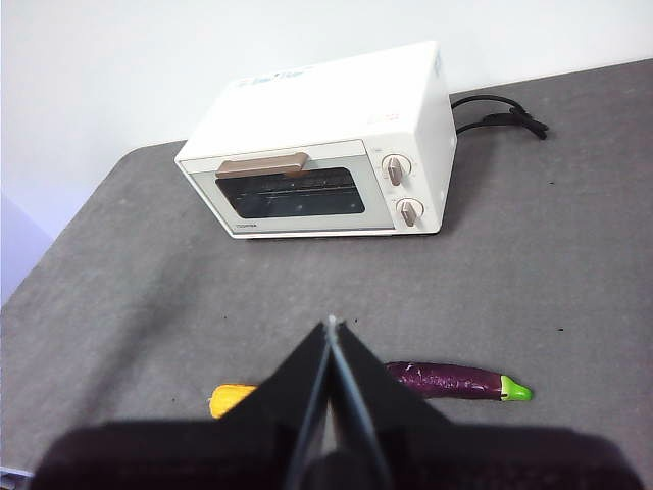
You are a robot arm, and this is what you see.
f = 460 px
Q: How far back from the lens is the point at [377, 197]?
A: 62 cm.
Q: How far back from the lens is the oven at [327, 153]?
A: 58 cm.
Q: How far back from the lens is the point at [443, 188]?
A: 66 cm.
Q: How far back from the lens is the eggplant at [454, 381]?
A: 49 cm.
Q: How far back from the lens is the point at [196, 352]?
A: 67 cm.
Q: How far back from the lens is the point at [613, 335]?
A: 50 cm.
